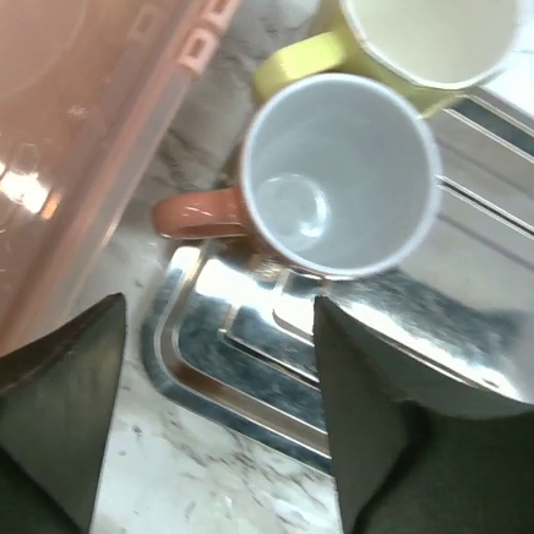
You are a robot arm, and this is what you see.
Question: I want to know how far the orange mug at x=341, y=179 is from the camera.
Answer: About 10.3 inches.

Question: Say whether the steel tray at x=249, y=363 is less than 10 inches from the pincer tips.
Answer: yep

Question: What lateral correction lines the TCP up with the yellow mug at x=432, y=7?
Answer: Probably 3.4 inches right.

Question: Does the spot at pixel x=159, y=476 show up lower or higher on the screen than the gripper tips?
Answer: The spot at pixel x=159, y=476 is lower in the photo.

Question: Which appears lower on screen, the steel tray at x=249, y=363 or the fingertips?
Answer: In the image, the steel tray at x=249, y=363 appears lower than the fingertips.

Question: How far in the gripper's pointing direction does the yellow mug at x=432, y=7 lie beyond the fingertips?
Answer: 4.8 inches from the fingertips.

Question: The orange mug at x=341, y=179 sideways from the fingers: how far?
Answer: 2.4 inches right or so.

